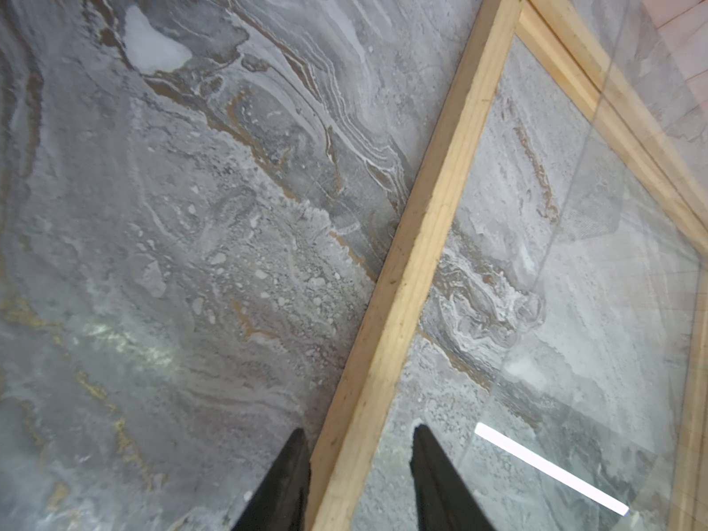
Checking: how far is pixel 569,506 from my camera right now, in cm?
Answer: 18.2 cm.
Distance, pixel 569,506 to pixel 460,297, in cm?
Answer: 15.2 cm or so.
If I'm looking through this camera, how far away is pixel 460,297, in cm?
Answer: Maybe 15.6 cm.
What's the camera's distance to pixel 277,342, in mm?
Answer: Pixel 277,342 sits about 117 mm away.
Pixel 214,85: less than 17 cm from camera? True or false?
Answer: True
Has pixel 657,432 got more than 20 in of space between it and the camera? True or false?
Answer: False
